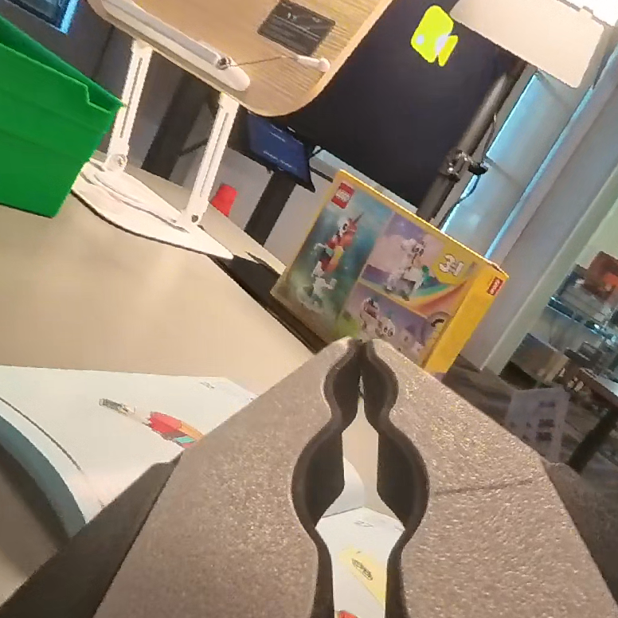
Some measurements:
> Distance of the spot at pixel (219, 1) from the lens?
67.1cm
> How far is the spot at pixel (219, 1) located from the spot at pixel (346, 88)?
145.8cm
> Is the camera more than 30cm away from the spot at pixel (325, 51)? (Y/N)
Y
> Out of the spot at pixel (29, 124) and the spot at pixel (346, 88), which is closer in?
The spot at pixel (29, 124)
> For the log: distance between the spot at pixel (29, 124) and the spot at pixel (325, 51)?
25.7cm
